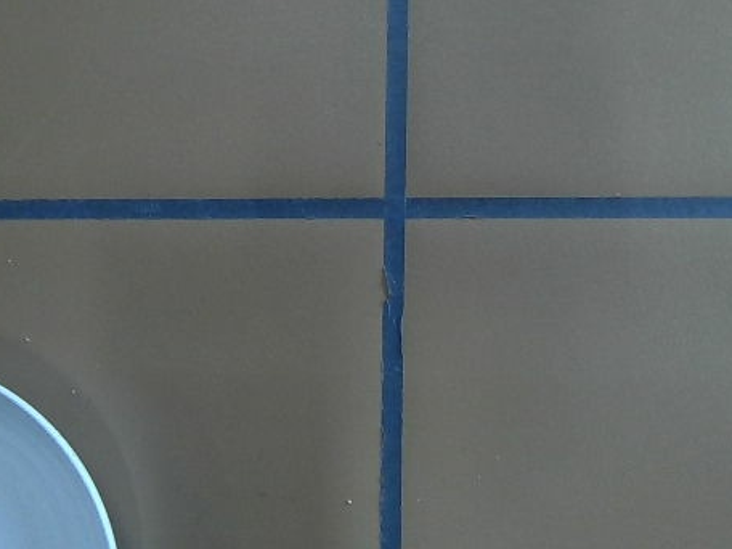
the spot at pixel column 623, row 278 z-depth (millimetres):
354
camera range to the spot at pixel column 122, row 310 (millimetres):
366
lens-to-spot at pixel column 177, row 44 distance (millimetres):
370
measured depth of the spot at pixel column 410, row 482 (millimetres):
355
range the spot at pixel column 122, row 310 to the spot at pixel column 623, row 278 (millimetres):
243
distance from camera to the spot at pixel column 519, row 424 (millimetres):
353
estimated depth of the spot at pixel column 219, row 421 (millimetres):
361
